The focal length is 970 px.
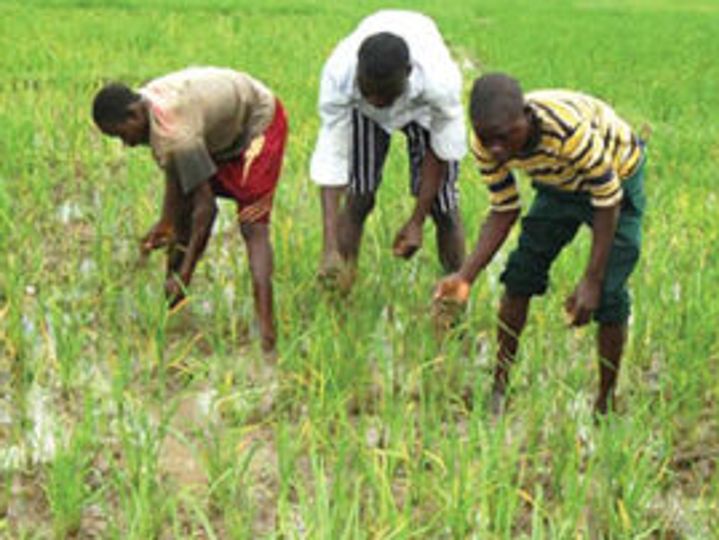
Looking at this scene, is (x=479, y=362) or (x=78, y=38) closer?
(x=479, y=362)

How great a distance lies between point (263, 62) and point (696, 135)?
12.0 ft

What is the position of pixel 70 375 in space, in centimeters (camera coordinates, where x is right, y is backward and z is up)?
(-84, -301, -31)

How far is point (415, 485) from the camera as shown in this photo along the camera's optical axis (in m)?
2.34

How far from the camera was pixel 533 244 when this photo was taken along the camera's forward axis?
9.11 feet

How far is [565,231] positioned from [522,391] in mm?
506

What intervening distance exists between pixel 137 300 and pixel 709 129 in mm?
4016

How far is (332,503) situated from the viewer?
7.65 ft

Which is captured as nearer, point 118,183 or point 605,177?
point 605,177

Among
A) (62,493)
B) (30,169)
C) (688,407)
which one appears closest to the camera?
(62,493)

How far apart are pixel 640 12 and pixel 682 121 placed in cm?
1123

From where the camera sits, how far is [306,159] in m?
5.39

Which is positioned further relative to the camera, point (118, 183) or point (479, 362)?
point (118, 183)

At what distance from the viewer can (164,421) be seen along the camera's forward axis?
247 cm

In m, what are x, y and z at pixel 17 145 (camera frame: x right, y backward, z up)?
(-1.66, -5.00, 0.62)

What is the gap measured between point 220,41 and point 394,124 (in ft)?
20.7

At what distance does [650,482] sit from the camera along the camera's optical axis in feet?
7.63

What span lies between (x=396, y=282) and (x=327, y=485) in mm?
1495

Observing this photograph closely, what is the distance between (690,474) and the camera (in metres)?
2.56

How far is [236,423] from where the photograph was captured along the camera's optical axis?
2.79 metres

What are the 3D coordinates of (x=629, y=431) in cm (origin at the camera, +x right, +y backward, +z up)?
(65, -229, -39)

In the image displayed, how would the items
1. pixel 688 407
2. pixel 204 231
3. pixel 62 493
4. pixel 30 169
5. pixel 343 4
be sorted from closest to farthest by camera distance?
pixel 62 493, pixel 688 407, pixel 204 231, pixel 30 169, pixel 343 4

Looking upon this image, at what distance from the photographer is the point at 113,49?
333 inches
